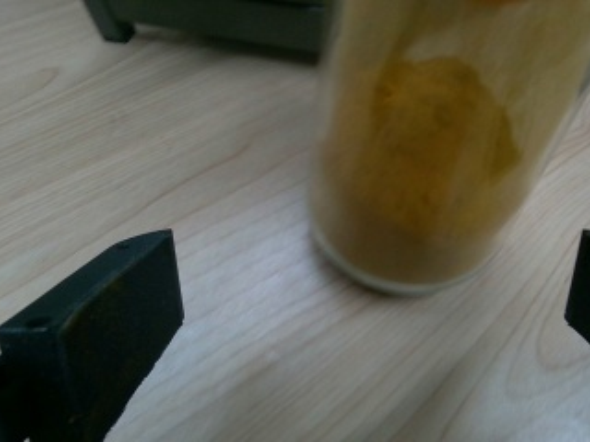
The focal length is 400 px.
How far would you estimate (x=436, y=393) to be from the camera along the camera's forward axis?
108 mm

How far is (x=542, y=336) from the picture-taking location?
0.115m

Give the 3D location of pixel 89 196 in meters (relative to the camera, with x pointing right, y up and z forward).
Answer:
(-0.073, 0.009, 0.151)

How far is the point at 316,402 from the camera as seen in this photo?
10.9 centimetres

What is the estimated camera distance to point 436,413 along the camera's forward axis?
0.106 metres

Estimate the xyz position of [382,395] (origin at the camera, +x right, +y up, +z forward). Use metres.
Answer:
(0.024, -0.048, 0.109)

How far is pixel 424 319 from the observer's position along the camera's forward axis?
12.0cm

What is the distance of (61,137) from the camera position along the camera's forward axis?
0.167 m

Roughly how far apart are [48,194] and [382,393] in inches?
5.24

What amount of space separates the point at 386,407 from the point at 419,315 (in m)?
0.029

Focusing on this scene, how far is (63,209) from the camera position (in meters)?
0.148

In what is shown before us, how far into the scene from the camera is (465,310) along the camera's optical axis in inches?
4.76

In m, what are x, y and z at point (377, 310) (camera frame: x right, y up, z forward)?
(0.026, -0.028, 0.123)

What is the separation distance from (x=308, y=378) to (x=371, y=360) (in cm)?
1.9

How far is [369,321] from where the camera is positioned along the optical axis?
121mm

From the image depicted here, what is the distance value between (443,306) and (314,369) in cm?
4.5

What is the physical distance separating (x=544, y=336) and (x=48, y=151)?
188 mm
